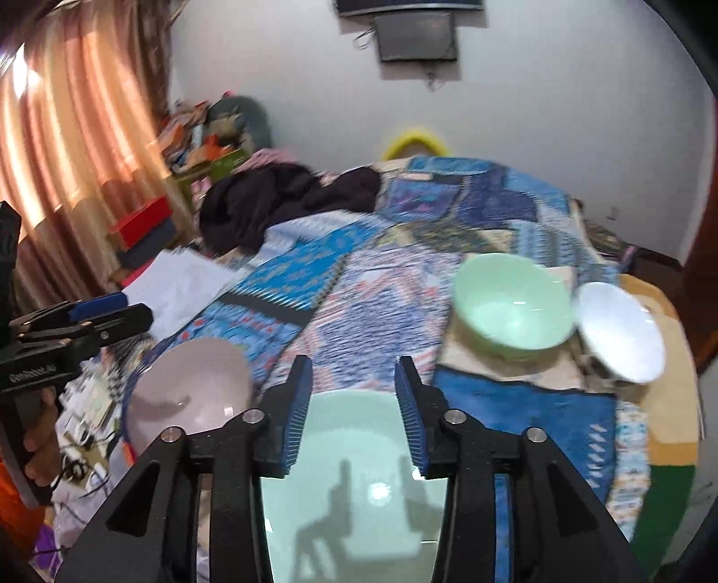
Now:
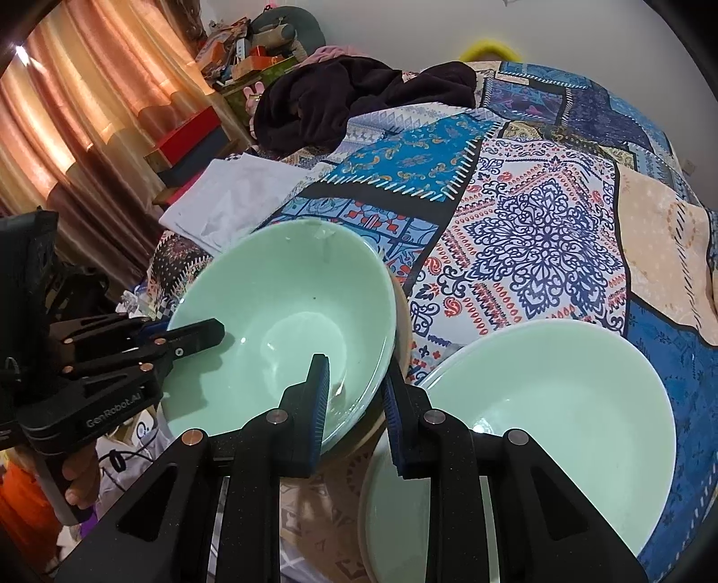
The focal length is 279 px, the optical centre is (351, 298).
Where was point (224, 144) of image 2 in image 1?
[172, 234]
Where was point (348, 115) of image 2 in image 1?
[270, 222]
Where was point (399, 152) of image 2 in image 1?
[289, 267]
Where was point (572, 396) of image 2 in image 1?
[366, 440]
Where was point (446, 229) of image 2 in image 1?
[304, 331]
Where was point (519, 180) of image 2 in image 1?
[369, 287]
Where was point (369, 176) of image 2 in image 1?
[263, 288]
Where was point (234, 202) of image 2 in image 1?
[176, 294]
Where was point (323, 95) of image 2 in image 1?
[252, 202]
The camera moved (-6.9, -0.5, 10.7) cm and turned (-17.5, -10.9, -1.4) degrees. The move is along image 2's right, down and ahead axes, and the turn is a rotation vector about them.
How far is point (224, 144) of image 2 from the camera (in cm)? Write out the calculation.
Same point in image 1: (172, 234)
Lens distortion: too large to triangulate
Depth ≈ 78.4 cm
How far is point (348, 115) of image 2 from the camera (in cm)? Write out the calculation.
Same point in image 1: (270, 222)
Lens distortion: too large to triangulate
Depth ≈ 50.0 cm
